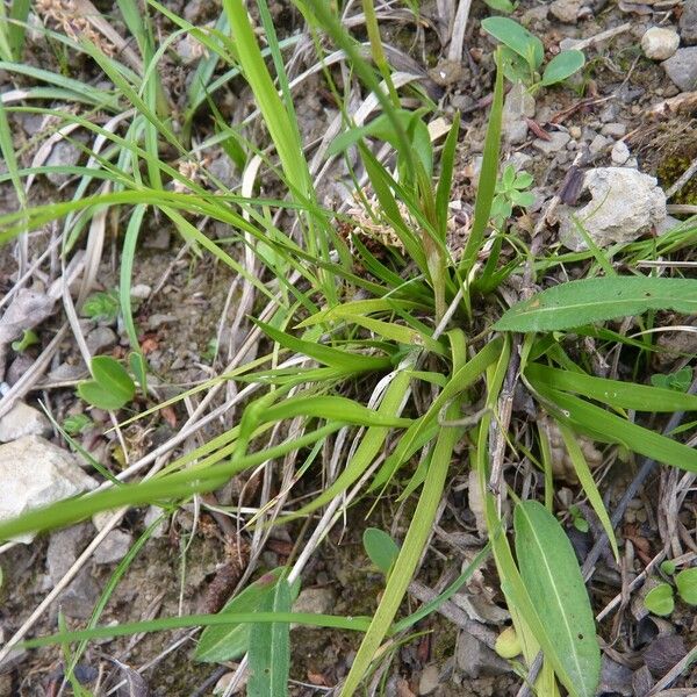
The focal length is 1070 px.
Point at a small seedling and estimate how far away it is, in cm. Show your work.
Position in the image: (530, 56)
Endpoints: (482, 27), (568, 77)
Apparent size = √((568 − 482)² + (77 − 27)²) = 99 px
Physical size ≈ 3.5 cm
Depth = focal length × physical size ÷ apparent size = 1070 × 3.5 ÷ 99 = 37.8 cm
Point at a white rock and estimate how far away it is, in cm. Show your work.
Position in the image: (613, 208)
Endpoints: (559, 234), (659, 187)
Apparent size = √((659 − 559)² + (234 − 187)²) = 110 px
Physical size ≈ 3.5 cm
Depth = focal length × physical size ÷ apparent size = 1070 × 3.5 ÷ 110 = 34.0 cm
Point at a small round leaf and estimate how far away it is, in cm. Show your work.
Position in the image: (562, 66)
Endpoints: (541, 81), (582, 52)
Apparent size = √((582 − 541)² + (81 − 52)²) = 50 px
Physical size ≈ 1.7 cm
Depth = focal length × physical size ÷ apparent size = 1070 × 1.7 ÷ 50 = 36.4 cm
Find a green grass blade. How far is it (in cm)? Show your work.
Position in the image: (200, 623)
Endpoints: (22, 644), (367, 619)
Apparent size = √((367 − 22)² + (644 − 619)²) = 346 px
Physical size ≈ 9.1 cm
Depth = focal length × physical size ÷ apparent size = 1070 × 9.1 ÷ 346 = 28.1 cm
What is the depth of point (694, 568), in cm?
32.1
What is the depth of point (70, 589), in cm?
38.5
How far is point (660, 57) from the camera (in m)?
0.38
